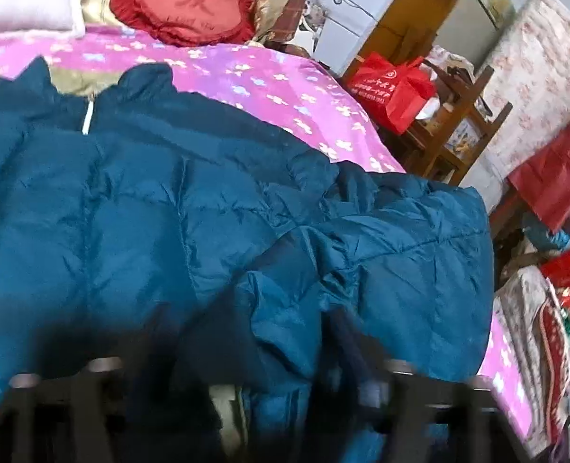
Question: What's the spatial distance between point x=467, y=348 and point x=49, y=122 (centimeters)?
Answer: They're about 36.2 cm apart.

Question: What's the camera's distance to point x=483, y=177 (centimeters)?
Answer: Somewhere near 128.2 cm.

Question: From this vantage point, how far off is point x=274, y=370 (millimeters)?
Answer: About 102 mm from the camera.

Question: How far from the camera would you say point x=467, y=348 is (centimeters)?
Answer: Its depth is about 14.1 cm.

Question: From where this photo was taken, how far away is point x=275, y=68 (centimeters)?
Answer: Close to 68.0 cm.

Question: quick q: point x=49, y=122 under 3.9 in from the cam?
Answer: Nope

